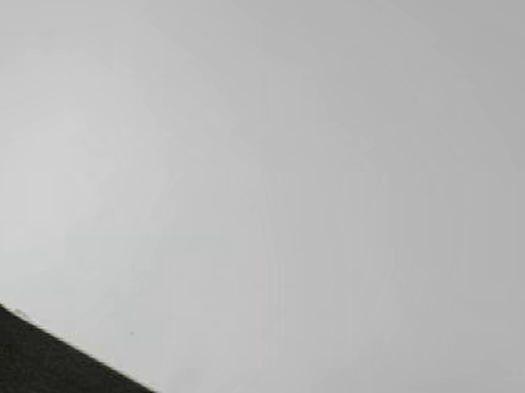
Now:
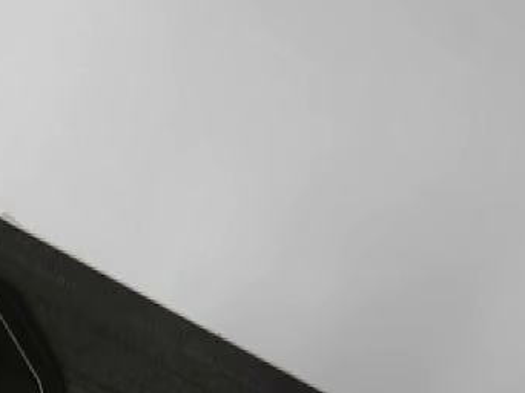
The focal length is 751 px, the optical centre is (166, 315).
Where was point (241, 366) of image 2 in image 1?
out of view
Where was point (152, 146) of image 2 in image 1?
[151, 249]
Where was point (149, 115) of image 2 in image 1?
[149, 224]
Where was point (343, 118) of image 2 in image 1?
[318, 227]
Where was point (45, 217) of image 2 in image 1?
[55, 309]
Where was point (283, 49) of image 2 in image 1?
[264, 171]
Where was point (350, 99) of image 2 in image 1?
[324, 211]
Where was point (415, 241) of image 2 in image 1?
[390, 334]
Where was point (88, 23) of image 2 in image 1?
[97, 150]
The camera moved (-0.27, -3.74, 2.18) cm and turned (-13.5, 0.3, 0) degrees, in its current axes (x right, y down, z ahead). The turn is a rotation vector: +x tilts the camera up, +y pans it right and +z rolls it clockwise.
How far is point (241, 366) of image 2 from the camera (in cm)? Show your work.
Same point in image 1: out of view, so can't triangulate
Depth ~ 101.2 cm
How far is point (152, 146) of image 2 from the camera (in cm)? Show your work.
Same point in image 1: (151, 249)
Lens distortion: small
Corrected for the turn = (151, 249) rotated by (13.5, -0.3, 0) degrees = (146, 63)
Parallax in y = 63 - 146 = -83 px
Pixels from centre = 63 - 315 = -252 px
Depth = (focal length * move down - pixels from centre * move ahead) / parallax = (751 * (-3.74) - (-252) * 2.18) / (-83) = (-2808.74 - (-549.36)) / (-83) = -2259.38 / (-83) = 27.2 cm
